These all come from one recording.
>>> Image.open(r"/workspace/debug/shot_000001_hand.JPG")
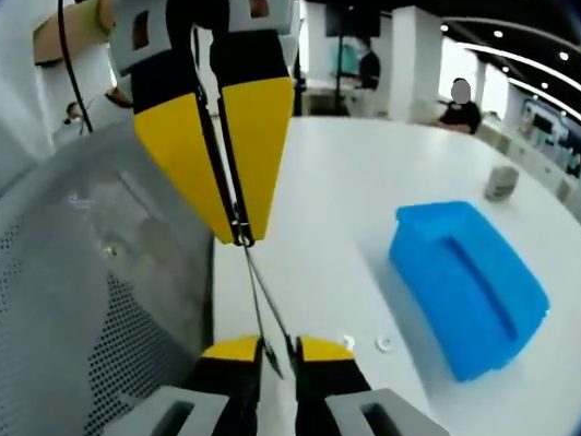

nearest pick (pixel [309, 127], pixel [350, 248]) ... Pixel [350, 248]
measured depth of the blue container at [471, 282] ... 19 cm
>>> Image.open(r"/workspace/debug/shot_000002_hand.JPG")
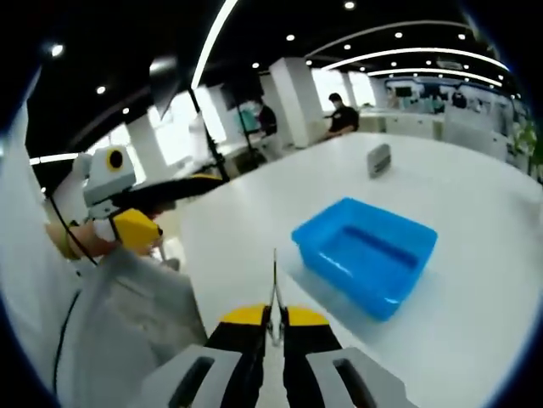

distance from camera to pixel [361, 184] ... 41 cm
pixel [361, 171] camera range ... 49 cm
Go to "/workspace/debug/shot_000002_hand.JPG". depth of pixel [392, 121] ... 185 cm
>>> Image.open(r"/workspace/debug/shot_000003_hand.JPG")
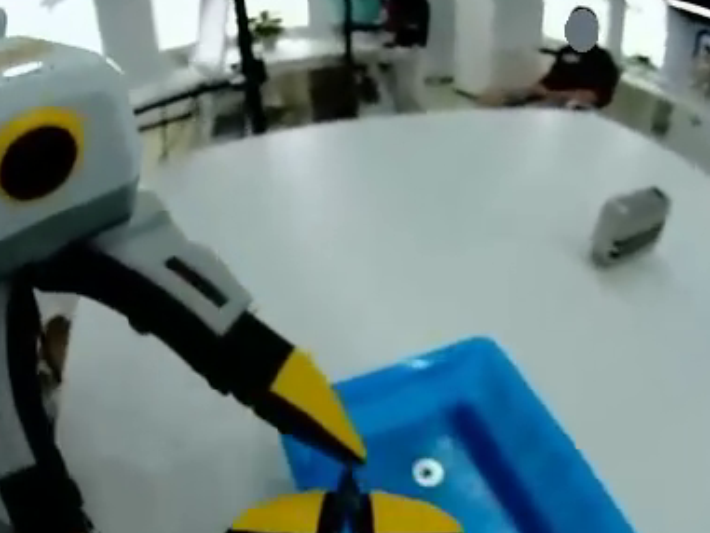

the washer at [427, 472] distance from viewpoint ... 19 cm
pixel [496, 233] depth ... 39 cm
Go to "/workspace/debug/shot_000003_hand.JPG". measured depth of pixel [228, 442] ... 21 cm
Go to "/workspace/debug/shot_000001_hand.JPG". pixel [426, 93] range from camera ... 300 cm
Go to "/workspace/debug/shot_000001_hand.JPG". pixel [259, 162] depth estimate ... 6 cm
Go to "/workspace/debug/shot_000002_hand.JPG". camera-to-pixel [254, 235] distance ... 36 cm
